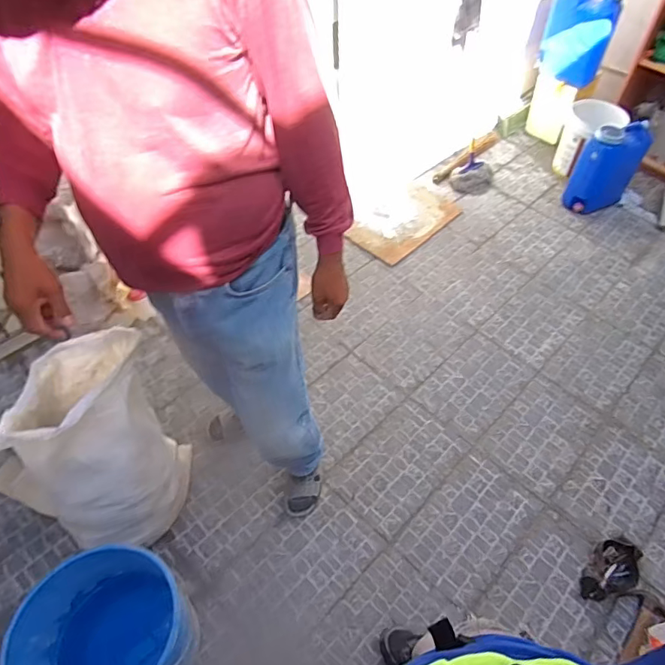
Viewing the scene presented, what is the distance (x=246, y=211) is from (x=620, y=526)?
1.531 metres

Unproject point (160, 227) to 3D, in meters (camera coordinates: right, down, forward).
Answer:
(-0.250, -0.153, 0.748)

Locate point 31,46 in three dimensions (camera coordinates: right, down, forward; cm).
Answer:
(-36.0, -34.3, 64.2)

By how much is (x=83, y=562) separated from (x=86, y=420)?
406mm

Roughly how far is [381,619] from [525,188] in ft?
7.590

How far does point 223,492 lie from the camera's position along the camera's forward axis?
5.285ft

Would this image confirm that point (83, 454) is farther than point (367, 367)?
No

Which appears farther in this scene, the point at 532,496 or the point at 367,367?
the point at 367,367

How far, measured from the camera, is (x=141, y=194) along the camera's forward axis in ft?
2.362

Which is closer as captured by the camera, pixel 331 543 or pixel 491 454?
pixel 331 543

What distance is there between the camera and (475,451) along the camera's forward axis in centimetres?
165.9

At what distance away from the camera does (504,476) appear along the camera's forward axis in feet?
5.233

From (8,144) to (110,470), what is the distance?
754mm

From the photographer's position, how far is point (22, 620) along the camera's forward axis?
1.079 metres

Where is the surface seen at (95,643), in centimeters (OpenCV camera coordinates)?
(-59.0, 78.7, 122.1)

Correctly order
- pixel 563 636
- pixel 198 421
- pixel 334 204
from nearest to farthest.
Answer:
1. pixel 334 204
2. pixel 563 636
3. pixel 198 421

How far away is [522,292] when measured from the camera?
217.7 cm

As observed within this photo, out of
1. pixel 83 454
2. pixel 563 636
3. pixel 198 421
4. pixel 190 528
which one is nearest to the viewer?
pixel 83 454

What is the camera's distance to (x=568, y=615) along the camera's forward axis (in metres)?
1.303

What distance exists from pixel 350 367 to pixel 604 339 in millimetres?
1116

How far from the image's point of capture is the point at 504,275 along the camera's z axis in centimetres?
223.8

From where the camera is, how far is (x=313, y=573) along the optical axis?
142.2 centimetres

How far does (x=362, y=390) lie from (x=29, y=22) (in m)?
1.450
